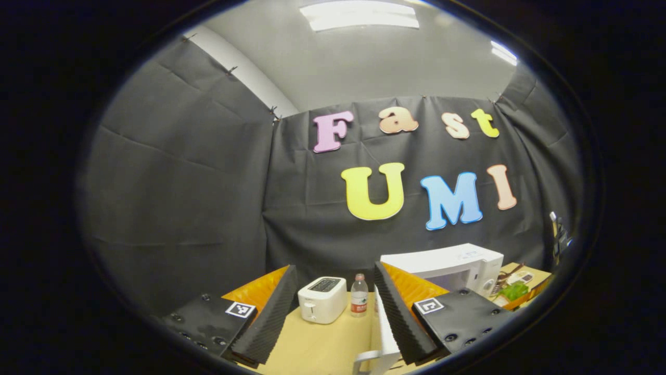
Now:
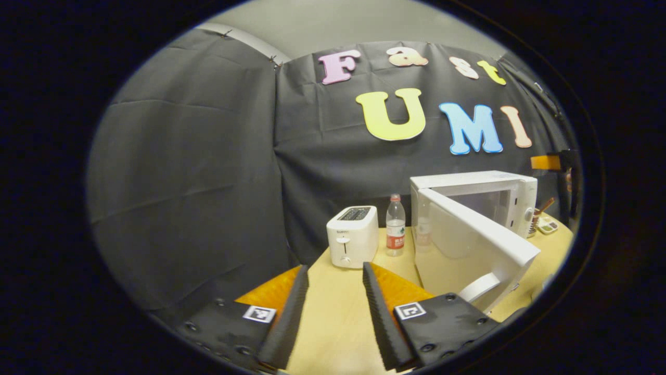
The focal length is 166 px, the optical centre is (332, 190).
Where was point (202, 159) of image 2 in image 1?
[196, 217]
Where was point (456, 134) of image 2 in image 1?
[434, 210]
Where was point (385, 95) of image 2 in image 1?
[369, 171]
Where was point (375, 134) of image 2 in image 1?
[355, 213]
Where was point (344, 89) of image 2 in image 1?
[332, 160]
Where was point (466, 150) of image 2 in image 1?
[442, 224]
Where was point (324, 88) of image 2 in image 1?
[314, 156]
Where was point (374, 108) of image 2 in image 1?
[357, 185]
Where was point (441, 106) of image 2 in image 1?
[423, 181]
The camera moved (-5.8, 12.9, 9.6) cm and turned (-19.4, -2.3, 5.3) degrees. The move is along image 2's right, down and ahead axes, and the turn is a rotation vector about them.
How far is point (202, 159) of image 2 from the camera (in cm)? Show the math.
In image 1: (196, 217)
Lens distortion: too large to triangulate
Estimated depth: about 47.5 cm
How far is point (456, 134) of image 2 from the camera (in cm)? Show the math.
In image 1: (434, 210)
Lens distortion: too large to triangulate
Estimated depth: about 61.1 cm
